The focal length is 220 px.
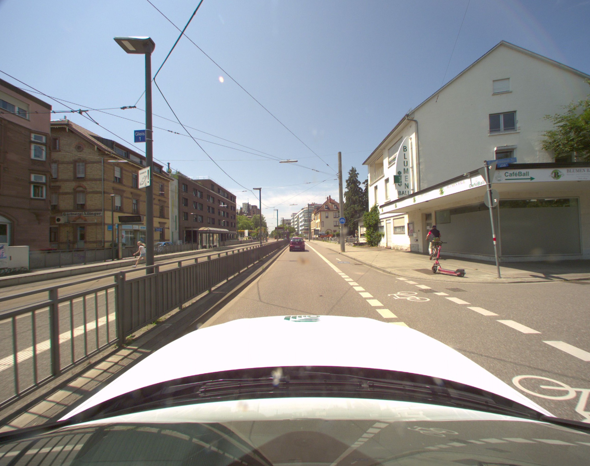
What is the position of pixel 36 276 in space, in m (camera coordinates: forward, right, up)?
(9.50, -11.28, -1.89)

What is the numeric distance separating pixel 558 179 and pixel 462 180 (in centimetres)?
266

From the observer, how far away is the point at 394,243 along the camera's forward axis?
781 inches

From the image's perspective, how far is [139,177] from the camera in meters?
3.70

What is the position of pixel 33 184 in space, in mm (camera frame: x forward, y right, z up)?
(19353, -23264, 4087)

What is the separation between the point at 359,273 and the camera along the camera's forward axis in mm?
9028

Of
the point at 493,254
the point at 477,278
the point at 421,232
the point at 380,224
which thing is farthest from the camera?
the point at 380,224

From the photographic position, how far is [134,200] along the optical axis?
106ft

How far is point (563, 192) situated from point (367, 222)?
1619cm

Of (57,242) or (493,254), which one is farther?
(57,242)

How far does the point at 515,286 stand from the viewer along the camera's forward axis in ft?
20.0

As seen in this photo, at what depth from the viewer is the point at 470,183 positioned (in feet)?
27.0

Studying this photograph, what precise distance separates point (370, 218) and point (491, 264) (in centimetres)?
1584

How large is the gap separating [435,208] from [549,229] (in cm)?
503

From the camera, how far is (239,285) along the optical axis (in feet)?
21.2

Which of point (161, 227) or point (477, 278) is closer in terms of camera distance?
point (477, 278)

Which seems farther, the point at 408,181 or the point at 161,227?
the point at 161,227

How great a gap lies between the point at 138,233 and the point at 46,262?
933 inches

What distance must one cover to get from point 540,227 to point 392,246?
1114cm

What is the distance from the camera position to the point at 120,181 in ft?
96.2

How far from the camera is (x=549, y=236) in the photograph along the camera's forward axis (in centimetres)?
950

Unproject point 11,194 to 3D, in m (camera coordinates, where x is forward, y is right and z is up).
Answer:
(17.94, -23.40, 3.01)

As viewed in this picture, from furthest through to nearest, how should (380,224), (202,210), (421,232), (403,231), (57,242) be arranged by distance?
(202,210) > (57,242) > (380,224) > (403,231) > (421,232)
